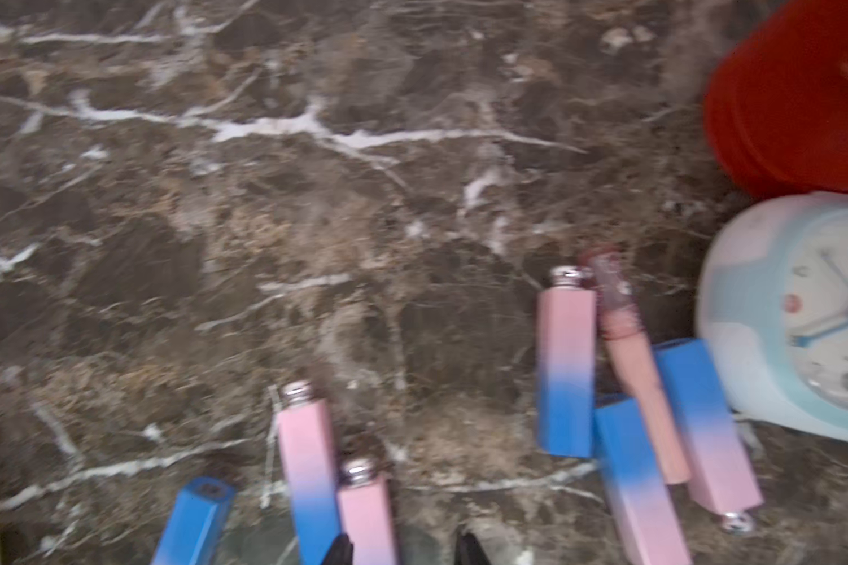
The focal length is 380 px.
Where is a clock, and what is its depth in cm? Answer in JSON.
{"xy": [821, 309], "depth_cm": 15.5}
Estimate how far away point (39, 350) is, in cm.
19.9
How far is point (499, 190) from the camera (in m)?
0.199
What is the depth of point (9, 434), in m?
0.195
